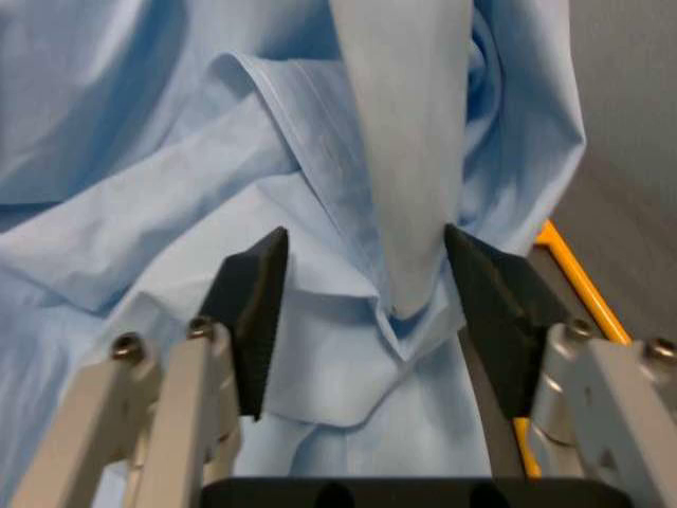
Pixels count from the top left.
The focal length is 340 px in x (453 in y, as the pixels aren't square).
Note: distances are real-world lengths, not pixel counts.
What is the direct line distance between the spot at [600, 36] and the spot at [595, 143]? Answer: 0.090 m
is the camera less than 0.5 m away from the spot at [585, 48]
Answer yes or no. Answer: Yes
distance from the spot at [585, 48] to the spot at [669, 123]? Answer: 0.103 m
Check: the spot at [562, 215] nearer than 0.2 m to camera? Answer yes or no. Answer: No
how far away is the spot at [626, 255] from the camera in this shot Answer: 0.303 m
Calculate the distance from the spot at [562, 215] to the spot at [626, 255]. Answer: 0.060 m
